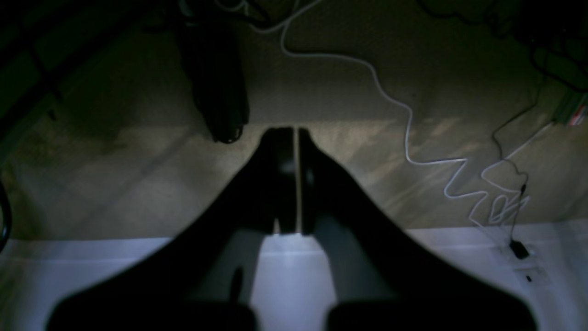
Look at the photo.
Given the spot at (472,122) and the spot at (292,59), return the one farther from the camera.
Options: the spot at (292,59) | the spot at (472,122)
the spot at (472,122)

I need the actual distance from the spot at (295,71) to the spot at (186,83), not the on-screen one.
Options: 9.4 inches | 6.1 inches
9.4 inches

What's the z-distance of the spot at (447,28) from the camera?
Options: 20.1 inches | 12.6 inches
20.1 inches

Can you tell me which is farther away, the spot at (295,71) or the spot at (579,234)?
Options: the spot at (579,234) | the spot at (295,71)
the spot at (579,234)

